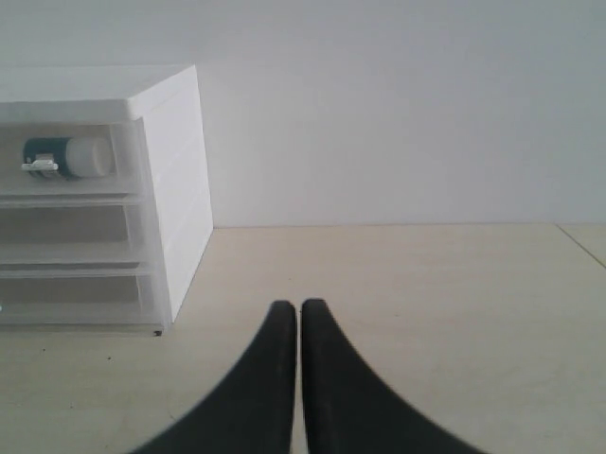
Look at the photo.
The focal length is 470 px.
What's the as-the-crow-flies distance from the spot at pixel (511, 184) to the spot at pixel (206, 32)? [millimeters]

Just about 458 millimeters.

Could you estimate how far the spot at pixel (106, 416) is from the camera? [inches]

Approximately 14.9 inches.

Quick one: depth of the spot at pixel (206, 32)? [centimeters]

Roughly 58.7 centimeters.

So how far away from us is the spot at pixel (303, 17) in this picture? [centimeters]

It's about 57.6 centimeters away.

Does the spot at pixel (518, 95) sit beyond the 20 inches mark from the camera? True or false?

True.

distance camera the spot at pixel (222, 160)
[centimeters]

Looks like 65.4 centimeters.

